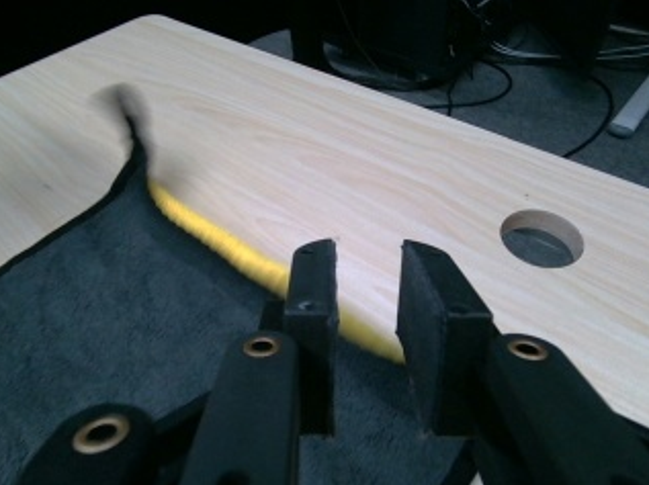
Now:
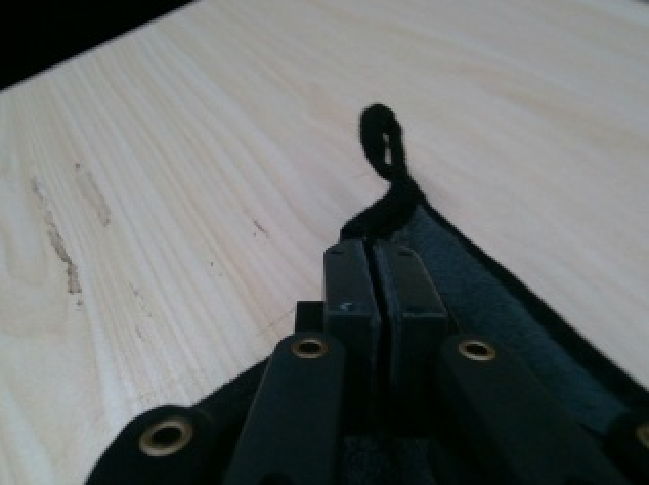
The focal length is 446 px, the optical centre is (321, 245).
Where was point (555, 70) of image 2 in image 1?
[224, 96]
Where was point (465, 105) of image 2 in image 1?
[172, 117]
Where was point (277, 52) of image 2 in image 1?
[67, 99]
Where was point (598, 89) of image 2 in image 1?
[242, 102]
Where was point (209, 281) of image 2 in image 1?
[15, 215]
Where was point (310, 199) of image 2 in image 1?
[78, 171]
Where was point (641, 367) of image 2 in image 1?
[221, 210]
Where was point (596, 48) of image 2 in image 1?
[248, 83]
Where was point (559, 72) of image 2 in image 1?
[226, 96]
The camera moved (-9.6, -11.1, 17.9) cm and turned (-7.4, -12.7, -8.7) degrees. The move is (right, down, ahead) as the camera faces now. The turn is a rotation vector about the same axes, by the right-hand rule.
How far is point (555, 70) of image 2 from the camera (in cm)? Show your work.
Same point in image 1: (224, 96)
Lens distortion: small
With the camera's turn undone = (224, 96) rotated by (7.4, 12.7, 8.7) degrees = (350, 26)
Disparity in x = 350 − 555 = -205 px
Pixels from centre = 350 − 321 = 29 px
Depth = (focal length × move right − pixels from centre × move ahead) ÷ disparity = (446 × (-9.6) − 29 × 17.9) ÷ (-205) = (-4281.6 − 519.1) ÷ (-205) = -4800.7 ÷ (-205) = 23.4 cm
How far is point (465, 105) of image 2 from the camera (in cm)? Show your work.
Same point in image 1: (172, 117)
Lens distortion: small
With the camera's turn undone = (172, 117) rotated by (7.4, 12.7, 8.7) degrees = (296, 45)
Disparity in x = 296 − 465 = -169 px
Pixels from centre = 296 − 321 = -25 px
Depth = (focal length × move right − pixels from centre × move ahead) ÷ disparity = (446 × (-9.6) − (-25) × 17.9) ÷ (-169) = (-4281.6 − (-447.5)) ÷ (-169) = -3834.1 ÷ (-169) = 22.7 cm
